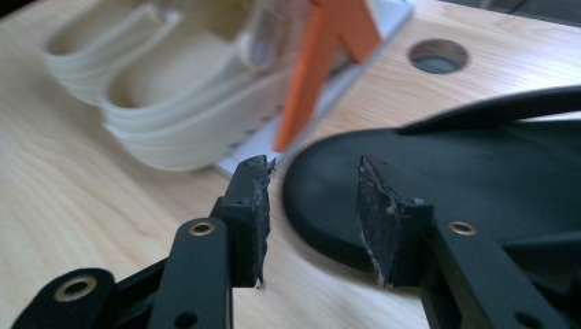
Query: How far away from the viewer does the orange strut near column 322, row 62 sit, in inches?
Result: About 7.6 inches
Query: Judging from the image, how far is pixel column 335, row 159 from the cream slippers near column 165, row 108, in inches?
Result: About 4.0 inches
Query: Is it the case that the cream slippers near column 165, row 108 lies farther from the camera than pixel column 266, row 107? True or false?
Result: False
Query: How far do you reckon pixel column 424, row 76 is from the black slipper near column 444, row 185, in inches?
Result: About 4.8 inches
